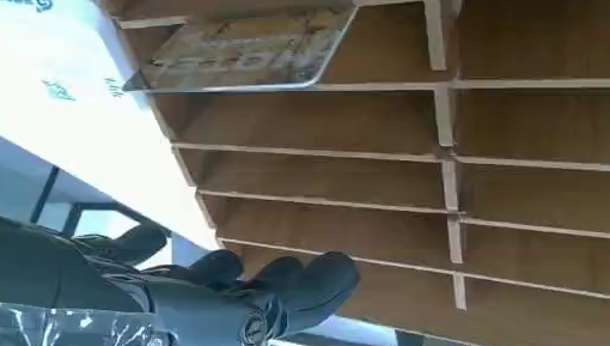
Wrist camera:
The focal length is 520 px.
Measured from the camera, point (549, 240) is 196mm away.
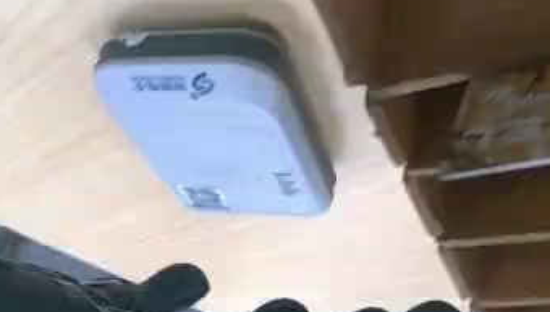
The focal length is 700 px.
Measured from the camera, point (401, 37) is 183mm away.
